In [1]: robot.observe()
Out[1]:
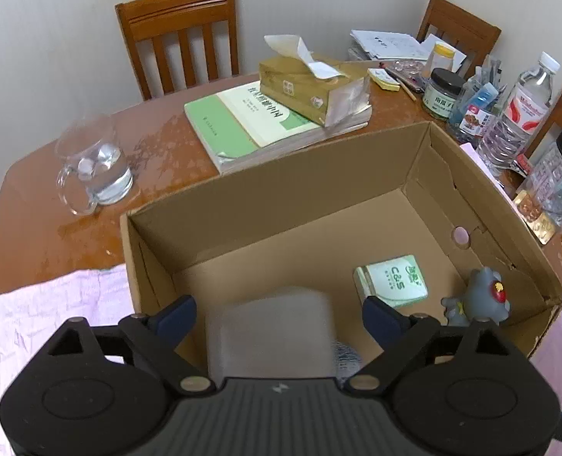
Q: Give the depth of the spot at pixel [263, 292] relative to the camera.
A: Close to 258 mm.
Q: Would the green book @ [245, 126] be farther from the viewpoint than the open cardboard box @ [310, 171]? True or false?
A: True.
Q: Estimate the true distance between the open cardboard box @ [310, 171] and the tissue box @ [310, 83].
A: Roughly 151 mm.
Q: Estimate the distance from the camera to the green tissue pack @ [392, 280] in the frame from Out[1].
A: Depth: 245 mm.
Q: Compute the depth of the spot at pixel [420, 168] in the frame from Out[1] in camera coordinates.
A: That's 283 mm.
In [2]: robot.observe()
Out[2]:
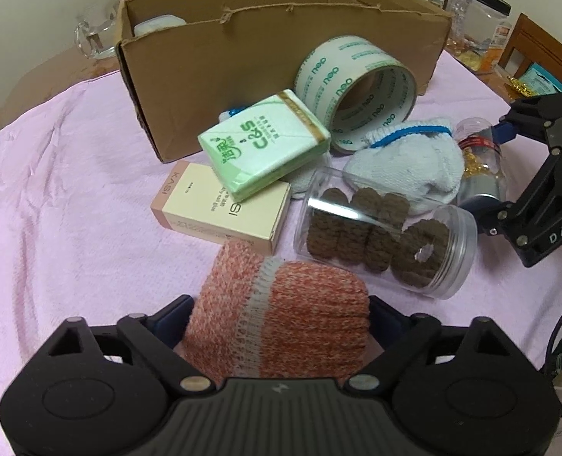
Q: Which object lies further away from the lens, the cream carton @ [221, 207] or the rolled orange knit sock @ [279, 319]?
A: My answer is the cream carton.
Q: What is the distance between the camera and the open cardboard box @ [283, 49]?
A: Close to 164 mm.
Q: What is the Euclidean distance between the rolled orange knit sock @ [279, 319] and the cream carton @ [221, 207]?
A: Roughly 73 mm in a straight line.
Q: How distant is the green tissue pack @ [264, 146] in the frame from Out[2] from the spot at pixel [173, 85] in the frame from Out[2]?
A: Looks like 75 mm.
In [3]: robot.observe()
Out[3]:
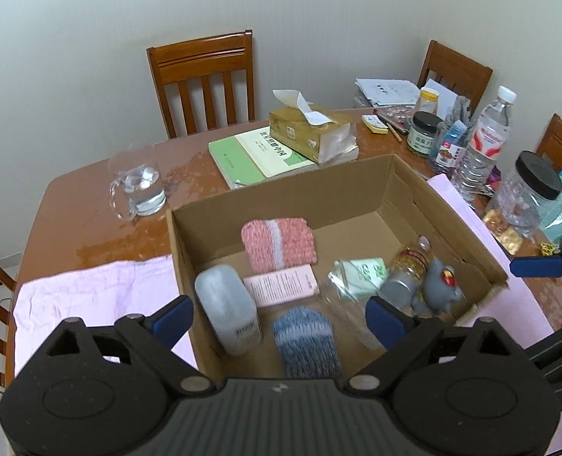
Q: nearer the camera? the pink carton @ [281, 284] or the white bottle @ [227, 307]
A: The nearer one is the white bottle.
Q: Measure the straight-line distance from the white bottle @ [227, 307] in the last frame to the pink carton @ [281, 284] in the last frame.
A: My estimate is 86 mm.
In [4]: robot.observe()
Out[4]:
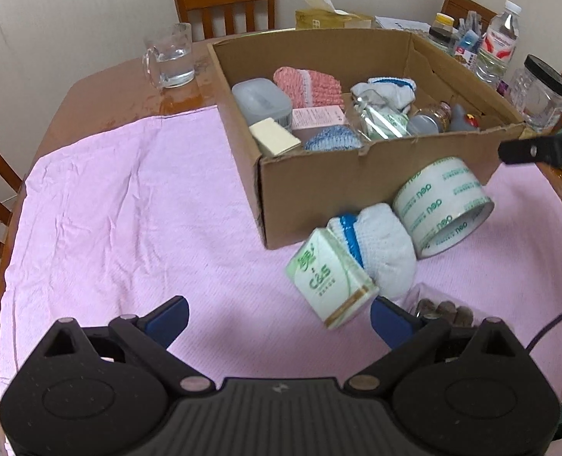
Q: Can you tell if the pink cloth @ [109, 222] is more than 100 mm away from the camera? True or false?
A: True.
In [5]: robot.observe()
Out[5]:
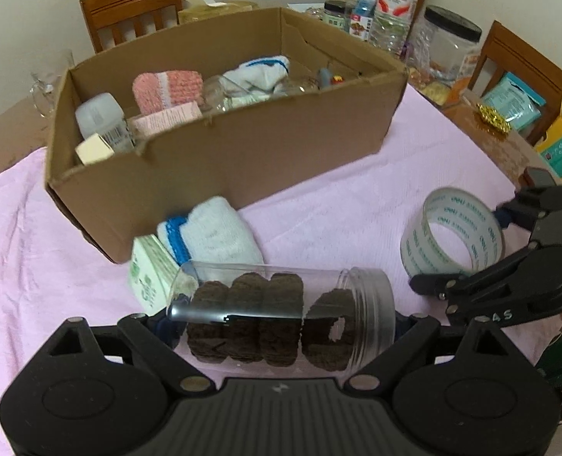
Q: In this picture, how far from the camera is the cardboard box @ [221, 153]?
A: Roughly 177 mm from the viewpoint.
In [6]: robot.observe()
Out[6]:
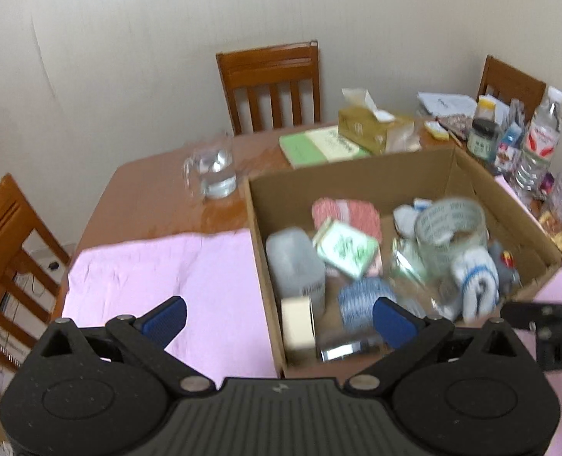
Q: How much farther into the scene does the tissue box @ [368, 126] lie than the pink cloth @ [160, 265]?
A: It's 81 mm deeper.
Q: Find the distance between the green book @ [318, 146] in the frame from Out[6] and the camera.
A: Roughly 515 mm.
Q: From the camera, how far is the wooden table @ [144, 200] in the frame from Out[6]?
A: Depth: 491 mm.
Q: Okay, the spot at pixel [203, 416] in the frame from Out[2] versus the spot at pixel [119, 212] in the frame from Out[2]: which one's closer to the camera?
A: The spot at pixel [203, 416] in the frame from Out[2] is nearer the lens.
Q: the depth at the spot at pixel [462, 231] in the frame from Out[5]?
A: 234 mm.
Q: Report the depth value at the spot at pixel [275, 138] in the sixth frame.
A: Somewhere near 601 mm.
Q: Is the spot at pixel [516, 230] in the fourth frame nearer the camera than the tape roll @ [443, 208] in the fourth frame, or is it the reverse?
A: It looks like the tape roll @ [443, 208] in the fourth frame is nearer.
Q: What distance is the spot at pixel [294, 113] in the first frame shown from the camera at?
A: Close to 374 mm.
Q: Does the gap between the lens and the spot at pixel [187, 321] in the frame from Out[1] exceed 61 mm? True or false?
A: True.
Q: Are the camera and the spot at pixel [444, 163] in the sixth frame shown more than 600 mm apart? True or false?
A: False.
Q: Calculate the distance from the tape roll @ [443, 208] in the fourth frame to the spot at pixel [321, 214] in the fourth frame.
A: Straight line: 92 mm.
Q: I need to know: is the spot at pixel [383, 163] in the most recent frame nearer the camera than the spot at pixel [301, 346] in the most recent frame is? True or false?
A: False.
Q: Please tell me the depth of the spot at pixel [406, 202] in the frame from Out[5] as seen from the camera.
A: Depth: 257 mm.
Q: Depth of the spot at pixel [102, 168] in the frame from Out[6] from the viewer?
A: Looks like 1159 mm.
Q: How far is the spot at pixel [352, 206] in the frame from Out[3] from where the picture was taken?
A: 389 mm or so.
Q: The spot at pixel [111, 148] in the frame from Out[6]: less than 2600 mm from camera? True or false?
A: True.
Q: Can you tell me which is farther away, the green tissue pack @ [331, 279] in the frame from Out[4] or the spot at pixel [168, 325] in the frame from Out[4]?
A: Probably the green tissue pack @ [331, 279] in the frame from Out[4].
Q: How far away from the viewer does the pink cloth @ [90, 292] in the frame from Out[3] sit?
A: Maybe 321 mm.
